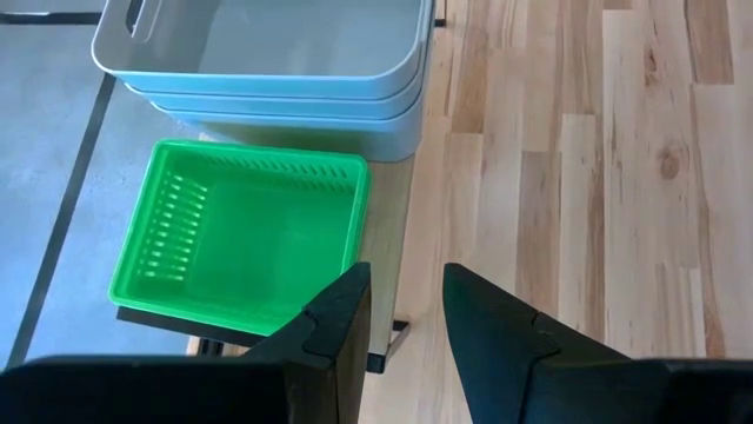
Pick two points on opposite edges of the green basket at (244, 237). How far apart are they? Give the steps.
Actual size ≈ 11.7 cm
Edges: (222, 327), (259, 148)
Size in the image = √((259 - 222)² + (327 - 148)²) = 183 px
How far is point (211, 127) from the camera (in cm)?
27.6
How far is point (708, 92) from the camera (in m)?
0.422
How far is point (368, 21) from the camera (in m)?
0.294
